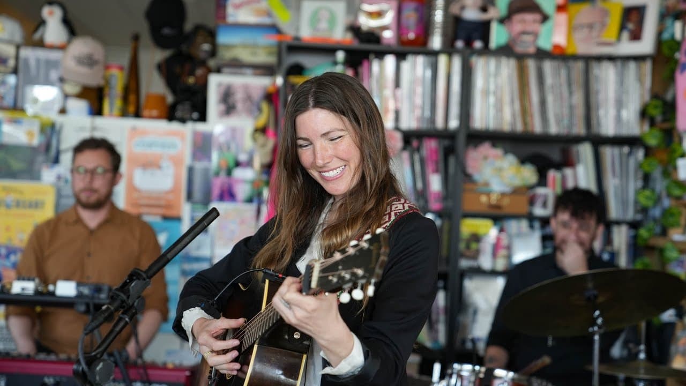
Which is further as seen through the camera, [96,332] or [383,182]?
[96,332]

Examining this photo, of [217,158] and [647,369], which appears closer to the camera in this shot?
[647,369]

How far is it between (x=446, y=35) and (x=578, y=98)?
74cm

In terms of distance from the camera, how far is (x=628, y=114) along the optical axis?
3.39 meters

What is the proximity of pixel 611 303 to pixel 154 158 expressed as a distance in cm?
245

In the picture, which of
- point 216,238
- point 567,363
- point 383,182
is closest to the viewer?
point 383,182

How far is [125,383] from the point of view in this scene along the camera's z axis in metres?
2.26

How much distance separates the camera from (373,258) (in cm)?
108

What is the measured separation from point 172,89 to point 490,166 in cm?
193

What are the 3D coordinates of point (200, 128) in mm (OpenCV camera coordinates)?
(-778, -353, 3740)

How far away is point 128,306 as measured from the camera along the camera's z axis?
150 cm

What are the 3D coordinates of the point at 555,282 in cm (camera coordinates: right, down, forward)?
(70, 29, 224)

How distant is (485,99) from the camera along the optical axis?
339 centimetres

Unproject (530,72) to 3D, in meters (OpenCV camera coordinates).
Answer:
(0.94, -0.60, 3.42)

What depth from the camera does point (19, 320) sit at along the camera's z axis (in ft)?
10.0

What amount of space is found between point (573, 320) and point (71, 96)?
2866 mm

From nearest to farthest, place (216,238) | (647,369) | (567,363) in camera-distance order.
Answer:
1. (647,369)
2. (567,363)
3. (216,238)

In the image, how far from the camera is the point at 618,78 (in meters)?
3.39

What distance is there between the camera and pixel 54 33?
3.85 metres

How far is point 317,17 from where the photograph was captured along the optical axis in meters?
3.46

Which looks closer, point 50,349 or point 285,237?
point 285,237

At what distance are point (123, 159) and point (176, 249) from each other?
2.37 meters

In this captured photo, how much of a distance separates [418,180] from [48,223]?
71.9 inches
